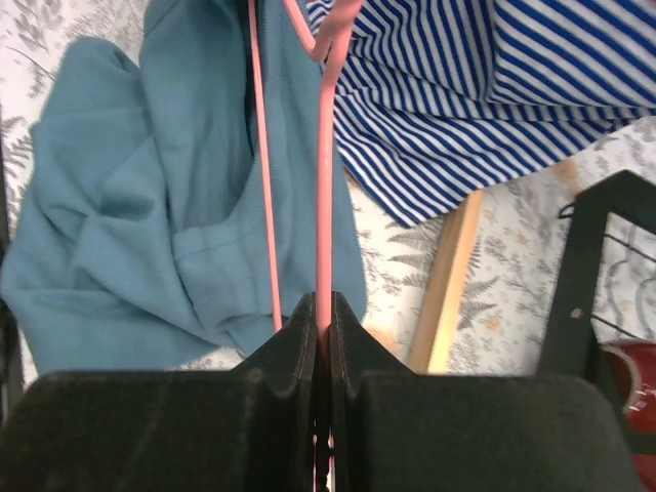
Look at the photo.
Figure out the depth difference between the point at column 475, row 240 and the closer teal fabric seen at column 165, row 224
0.131 m
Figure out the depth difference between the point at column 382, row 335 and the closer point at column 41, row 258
0.068 m
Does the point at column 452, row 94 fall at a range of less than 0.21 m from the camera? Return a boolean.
false
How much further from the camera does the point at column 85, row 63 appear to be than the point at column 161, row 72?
0.042 m
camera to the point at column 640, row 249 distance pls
0.414 m
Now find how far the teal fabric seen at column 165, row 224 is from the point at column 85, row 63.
0.171 m
